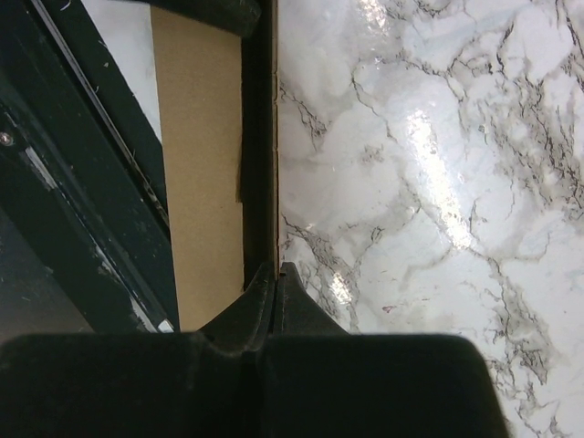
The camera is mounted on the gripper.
Q: Please tell me whether the spot at pixel (471, 160) or the spot at pixel (480, 325) is farther from the camera.
Options: the spot at pixel (480, 325) | the spot at pixel (471, 160)
A: the spot at pixel (480, 325)
Q: How far from the camera would you say the spot at pixel (307, 150) is?
Options: 258 mm | 403 mm | 628 mm | 166 mm
A: 258 mm
Q: the depth at the spot at pixel (69, 255)?
Options: 554 mm | 1714 mm | 315 mm | 975 mm
A: 315 mm
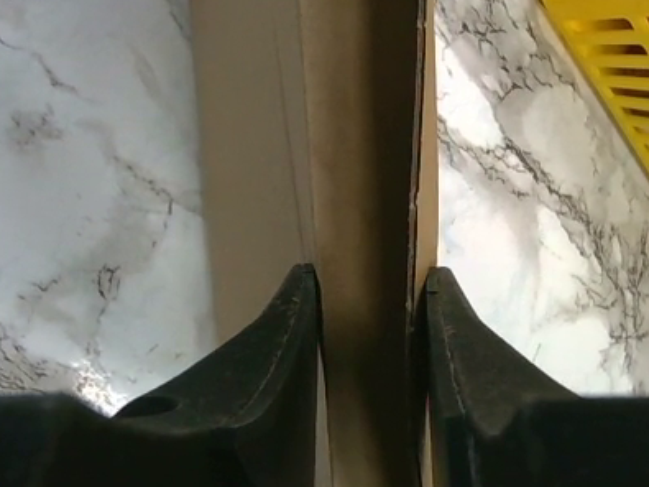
Q: Please tell me whether the spot at pixel (414, 147) or the spot at pixel (102, 408) is farther from the camera.
Options: the spot at pixel (414, 147) | the spot at pixel (102, 408)
A: the spot at pixel (102, 408)
Q: How far from the camera would you say the spot at pixel (156, 18) is?
Options: 127 mm | 237 mm
A: 237 mm
Q: the depth at the spot at pixel (515, 185)?
Options: 570 mm | 1003 mm | 324 mm
A: 324 mm
